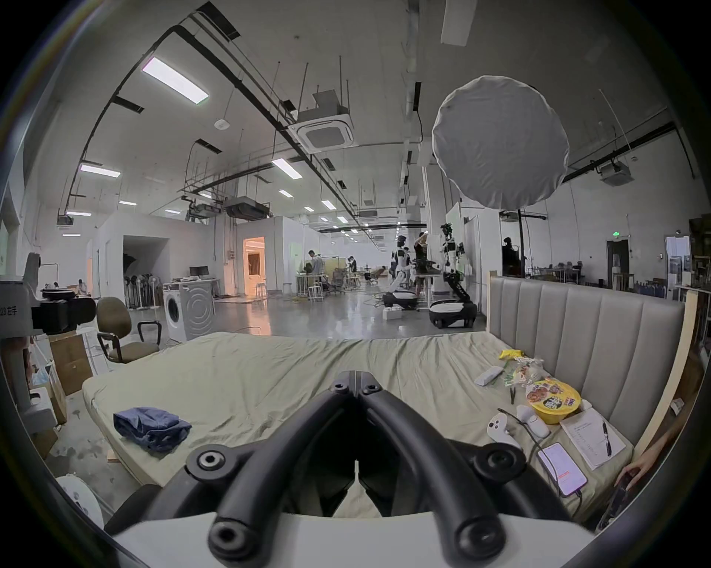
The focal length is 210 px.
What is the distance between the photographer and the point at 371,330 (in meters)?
3.10

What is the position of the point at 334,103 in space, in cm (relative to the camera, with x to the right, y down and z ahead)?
(-52.6, -448.9, 392.5)

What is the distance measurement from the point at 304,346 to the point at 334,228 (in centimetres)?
687.9

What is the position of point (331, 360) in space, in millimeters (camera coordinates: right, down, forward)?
(-115, 358, 942)

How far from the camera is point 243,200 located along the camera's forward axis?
6.05 meters

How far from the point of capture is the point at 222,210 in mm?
6802

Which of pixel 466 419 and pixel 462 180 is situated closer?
pixel 466 419

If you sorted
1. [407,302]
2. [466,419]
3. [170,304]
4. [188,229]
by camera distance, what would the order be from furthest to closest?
1. [188,229]
2. [407,302]
3. [170,304]
4. [466,419]

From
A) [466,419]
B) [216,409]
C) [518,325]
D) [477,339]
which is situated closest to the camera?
[466,419]

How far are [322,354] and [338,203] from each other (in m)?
7.67

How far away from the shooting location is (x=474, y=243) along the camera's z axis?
3.49m

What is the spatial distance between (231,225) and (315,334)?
6.67 m

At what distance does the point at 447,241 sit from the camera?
9.077 feet

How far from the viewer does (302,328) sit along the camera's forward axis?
336.3 cm

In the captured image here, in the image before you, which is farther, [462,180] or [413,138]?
[413,138]

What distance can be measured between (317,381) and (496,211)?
113.91 inches

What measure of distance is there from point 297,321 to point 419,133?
5.97 metres

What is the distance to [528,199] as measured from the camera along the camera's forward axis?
3.015 ft

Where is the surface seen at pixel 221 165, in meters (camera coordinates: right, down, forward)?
(-4.942, -4.383, 5.876)

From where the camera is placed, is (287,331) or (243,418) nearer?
(243,418)

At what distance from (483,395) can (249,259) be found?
827.7cm

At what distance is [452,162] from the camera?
1060 millimetres

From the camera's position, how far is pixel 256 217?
7070 mm
